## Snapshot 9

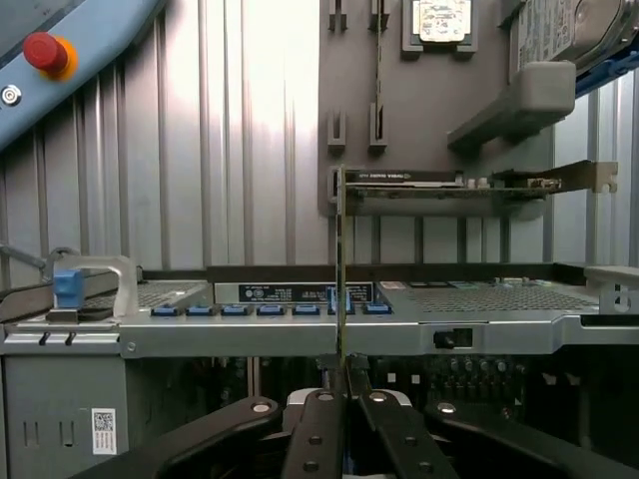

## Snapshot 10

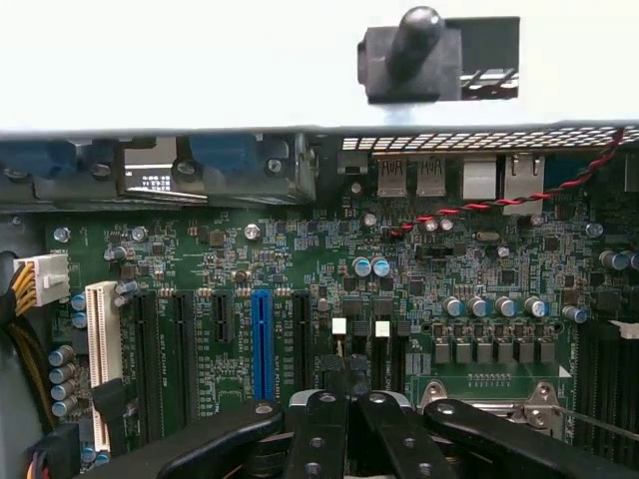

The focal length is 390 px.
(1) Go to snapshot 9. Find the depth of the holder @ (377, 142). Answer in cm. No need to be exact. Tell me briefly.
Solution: Its depth is about 33 centimeters.
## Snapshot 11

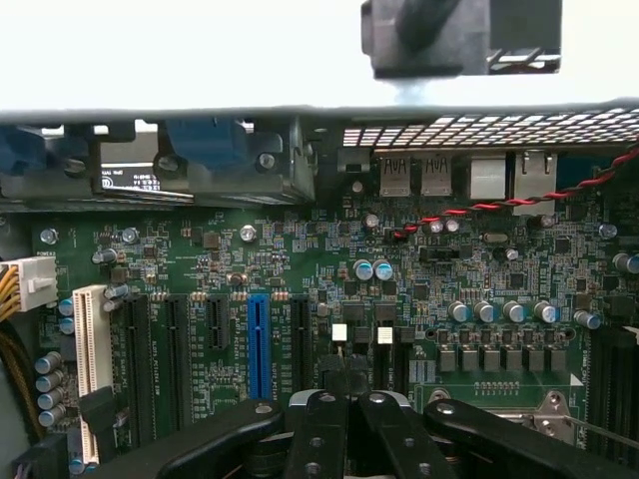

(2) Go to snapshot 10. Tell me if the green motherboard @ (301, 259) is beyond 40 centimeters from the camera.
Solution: No
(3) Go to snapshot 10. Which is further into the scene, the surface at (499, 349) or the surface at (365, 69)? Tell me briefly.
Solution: The surface at (499, 349) is farther.
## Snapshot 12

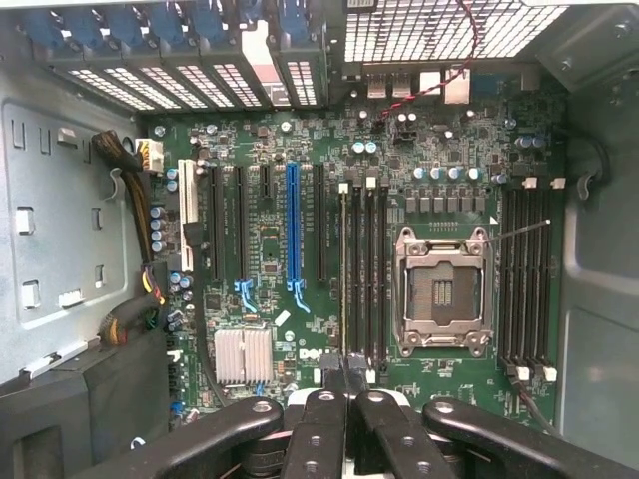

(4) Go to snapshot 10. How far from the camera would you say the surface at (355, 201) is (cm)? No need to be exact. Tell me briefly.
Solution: 20 centimeters, roughly.
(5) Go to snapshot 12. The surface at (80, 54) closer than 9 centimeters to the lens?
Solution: No
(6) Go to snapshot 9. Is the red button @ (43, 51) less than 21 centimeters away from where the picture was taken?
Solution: No
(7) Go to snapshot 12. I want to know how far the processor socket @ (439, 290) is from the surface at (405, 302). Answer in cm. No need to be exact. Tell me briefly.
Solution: ~3 centimeters
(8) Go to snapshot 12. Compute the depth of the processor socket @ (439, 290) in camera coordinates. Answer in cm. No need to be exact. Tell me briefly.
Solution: Somewhere near 31 centimeters.
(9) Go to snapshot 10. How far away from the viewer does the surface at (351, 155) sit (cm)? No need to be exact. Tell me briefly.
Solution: I'd estimate 16 centimeters.
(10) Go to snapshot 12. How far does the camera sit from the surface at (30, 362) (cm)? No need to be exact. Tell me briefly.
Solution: About 20 centimeters.
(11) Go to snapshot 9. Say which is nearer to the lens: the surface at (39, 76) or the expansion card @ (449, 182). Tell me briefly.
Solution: It looks like the expansion card @ (449, 182) is nearer.
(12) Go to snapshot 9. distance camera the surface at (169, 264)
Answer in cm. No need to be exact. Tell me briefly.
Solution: It's 37 centimeters away.
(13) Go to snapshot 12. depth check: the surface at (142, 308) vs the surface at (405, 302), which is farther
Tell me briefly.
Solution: I'd go with the surface at (405, 302).
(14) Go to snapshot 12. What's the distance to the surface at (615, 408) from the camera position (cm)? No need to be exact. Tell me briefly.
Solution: I'd say 25 centimeters.
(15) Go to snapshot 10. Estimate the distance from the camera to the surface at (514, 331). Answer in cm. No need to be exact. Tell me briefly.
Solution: 20 centimeters from the camera.
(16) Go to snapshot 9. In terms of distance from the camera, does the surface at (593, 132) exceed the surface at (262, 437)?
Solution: Yes
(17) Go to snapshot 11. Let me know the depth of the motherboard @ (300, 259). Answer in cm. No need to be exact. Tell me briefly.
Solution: About 19 centimeters.
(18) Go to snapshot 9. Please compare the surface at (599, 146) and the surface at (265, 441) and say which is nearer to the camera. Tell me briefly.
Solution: The surface at (265, 441).
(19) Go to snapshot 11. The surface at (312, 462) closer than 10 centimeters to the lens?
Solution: Yes
